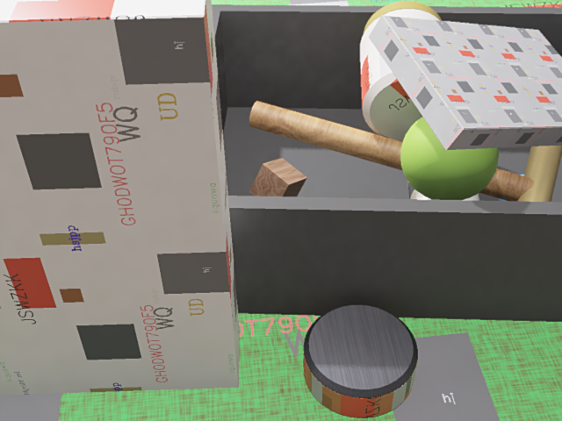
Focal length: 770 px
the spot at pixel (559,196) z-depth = 73.3 cm
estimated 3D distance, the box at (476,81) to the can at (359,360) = 23.1 cm
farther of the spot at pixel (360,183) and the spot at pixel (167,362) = The spot at pixel (360,183)
